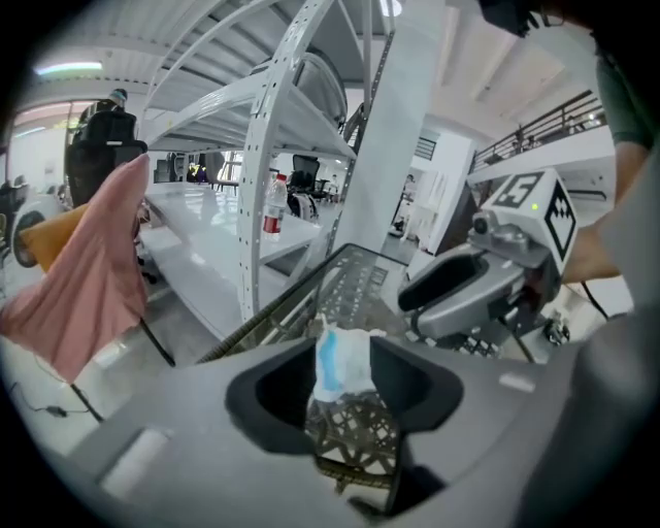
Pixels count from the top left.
1. Find which of the spot at pixel x=310, y=151 and the spot at pixel x=252, y=129 lies farther from the camera.
spot at pixel x=310, y=151
2. Need depth of the spot at pixel x=246, y=231 from the camera. [millimeters] Leave out the unit.
269
3. Find the depth of the spot at pixel x=375, y=212. [millimeters] Leave out the unit.
612
